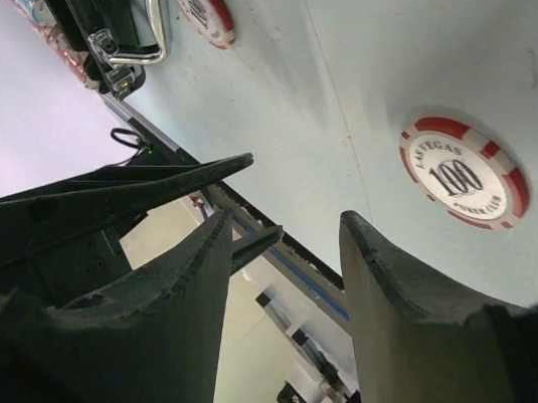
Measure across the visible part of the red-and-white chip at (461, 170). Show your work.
Real size ~ 3.8 cm
Opposite edges: (406, 129), (522, 215)
Apparent size = sqrt((522 - 406)**2 + (215 - 129)**2) = 144 px
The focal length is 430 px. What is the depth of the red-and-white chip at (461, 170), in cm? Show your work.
Depth = focal length * real size / apparent size = 430 * 3.8 / 144 = 11.3 cm
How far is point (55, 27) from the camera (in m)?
0.299
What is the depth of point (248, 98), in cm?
22.0
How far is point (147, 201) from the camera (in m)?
0.160
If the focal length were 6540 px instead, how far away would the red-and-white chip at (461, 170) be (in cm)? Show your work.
Depth = focal length * real size / apparent size = 6540 * 3.8 / 144 = 172.6 cm
